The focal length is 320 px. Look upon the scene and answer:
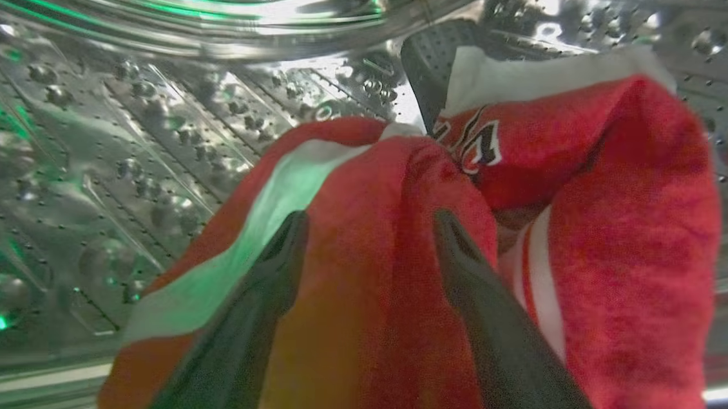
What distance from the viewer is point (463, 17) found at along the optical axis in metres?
0.25

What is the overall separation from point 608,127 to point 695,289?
0.197 feet

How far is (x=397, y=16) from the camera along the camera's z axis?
26.8cm

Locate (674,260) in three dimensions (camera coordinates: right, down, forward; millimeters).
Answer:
(84, 15, 80)

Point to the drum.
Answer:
[127, 139]

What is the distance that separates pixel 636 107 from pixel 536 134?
0.03 metres

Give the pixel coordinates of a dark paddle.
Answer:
(430, 68)

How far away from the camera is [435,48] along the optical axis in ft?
0.81

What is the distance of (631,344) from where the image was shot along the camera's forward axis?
0.08m

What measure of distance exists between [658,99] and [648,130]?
0.037ft

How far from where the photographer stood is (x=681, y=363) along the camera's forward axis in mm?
73

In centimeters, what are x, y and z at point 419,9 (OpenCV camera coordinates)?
(4.7, -16.6, 26.4)

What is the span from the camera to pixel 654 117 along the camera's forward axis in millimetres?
95

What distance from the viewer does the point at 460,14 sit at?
0.26 metres

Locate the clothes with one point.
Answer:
(610, 247)

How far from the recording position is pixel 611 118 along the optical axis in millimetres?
107
